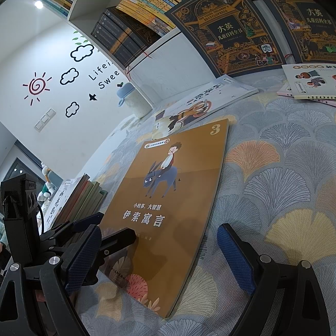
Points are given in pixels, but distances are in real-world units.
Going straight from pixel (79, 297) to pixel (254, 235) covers 226 mm.
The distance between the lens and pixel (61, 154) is 1319 mm.
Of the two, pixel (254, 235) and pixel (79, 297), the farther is pixel (79, 297).
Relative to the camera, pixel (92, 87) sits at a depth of 1465 mm.
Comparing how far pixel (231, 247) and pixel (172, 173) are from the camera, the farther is pixel (172, 173).
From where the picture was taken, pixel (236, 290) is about 73 mm away.
